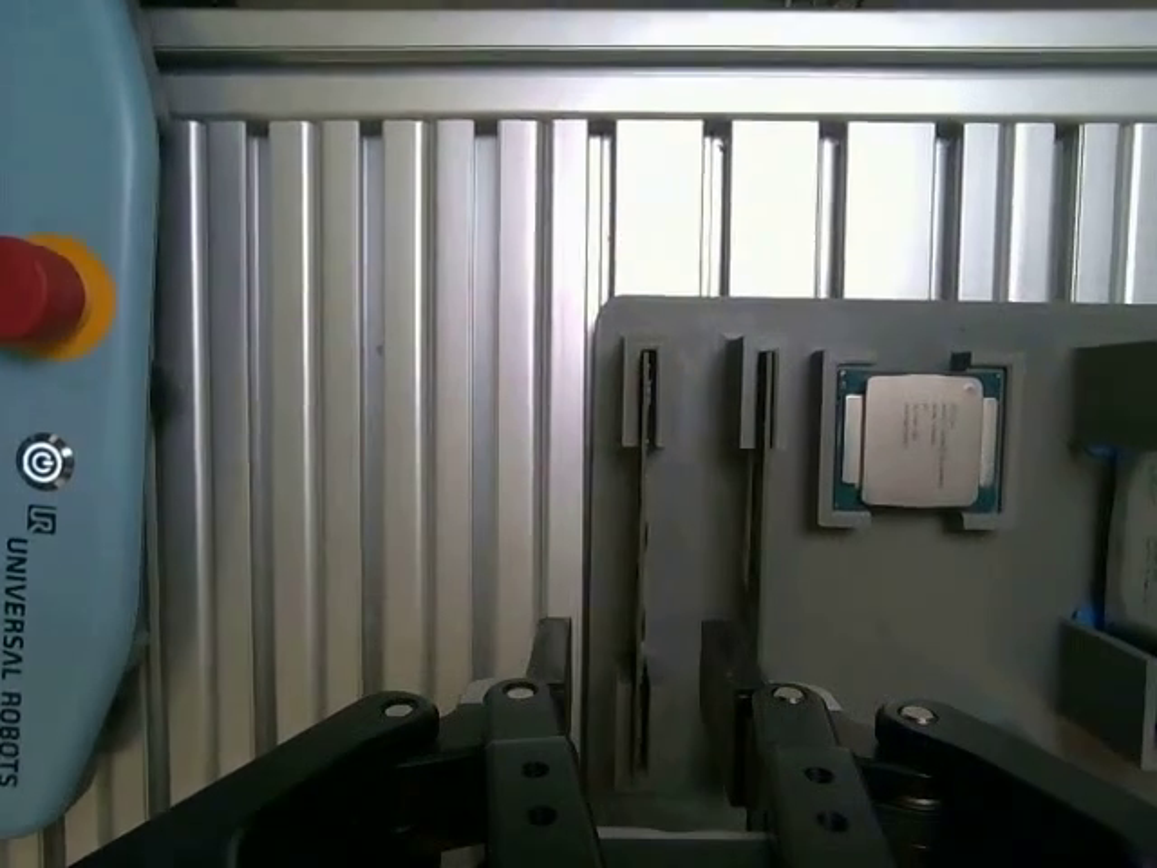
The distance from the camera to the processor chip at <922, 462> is 0.225 m.
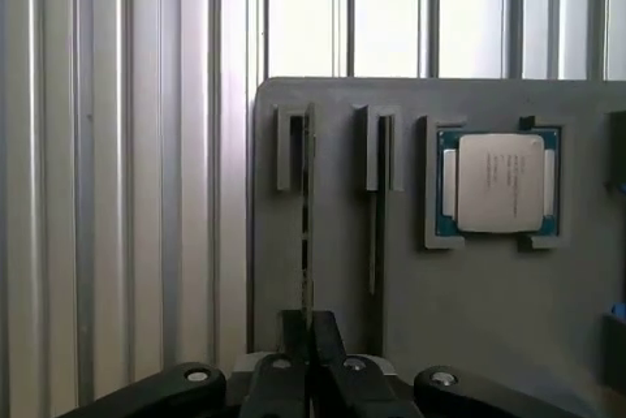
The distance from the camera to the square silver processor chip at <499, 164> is 0.216 m.
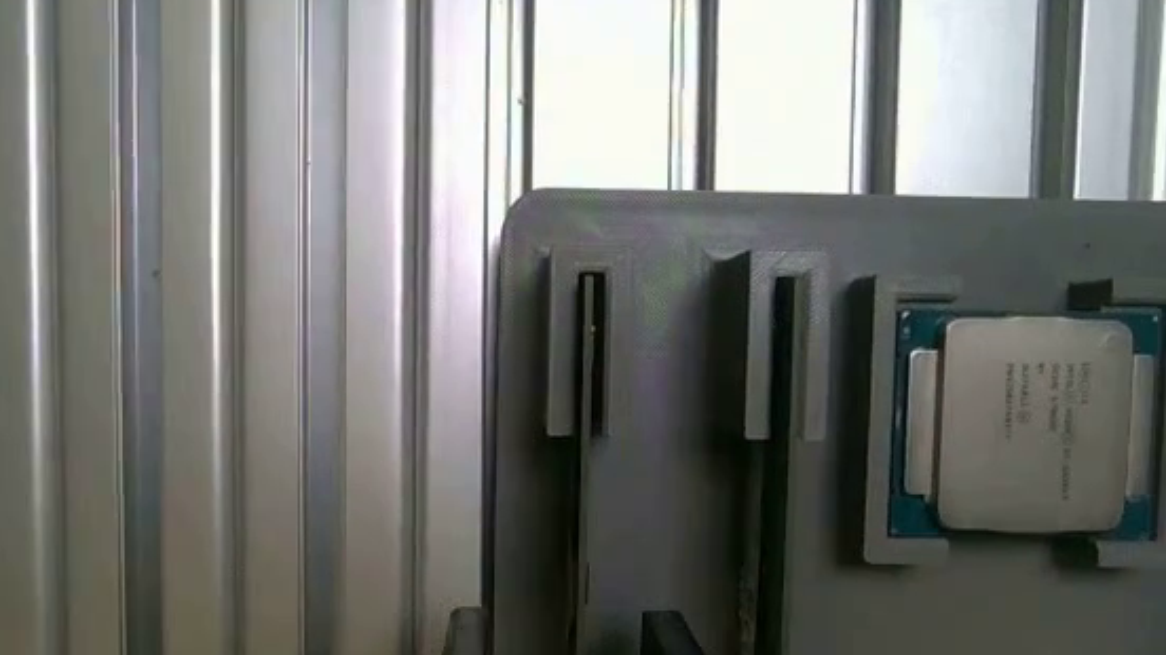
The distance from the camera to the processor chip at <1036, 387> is 0.160 m.
